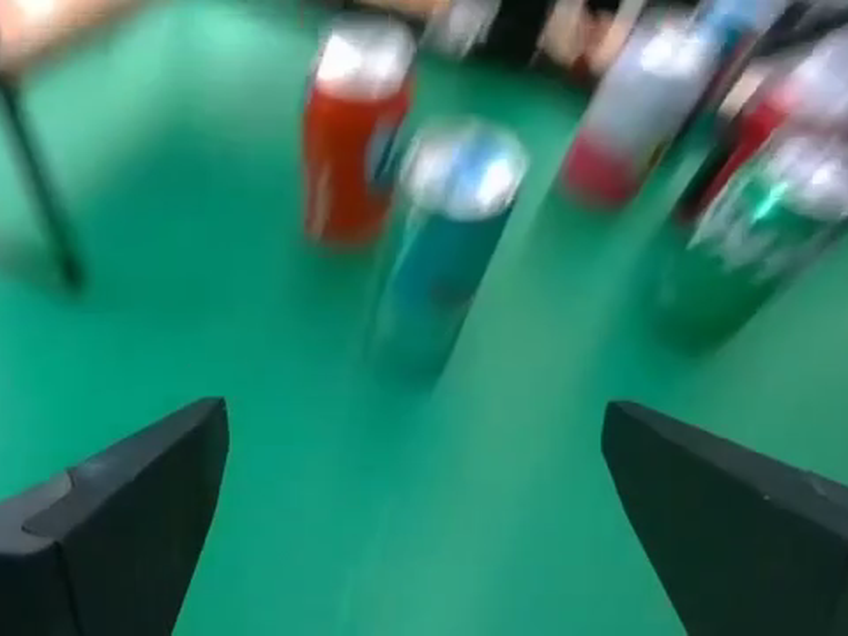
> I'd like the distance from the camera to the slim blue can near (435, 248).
25.5 centimeters
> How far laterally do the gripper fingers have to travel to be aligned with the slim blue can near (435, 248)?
2.0 centimeters right
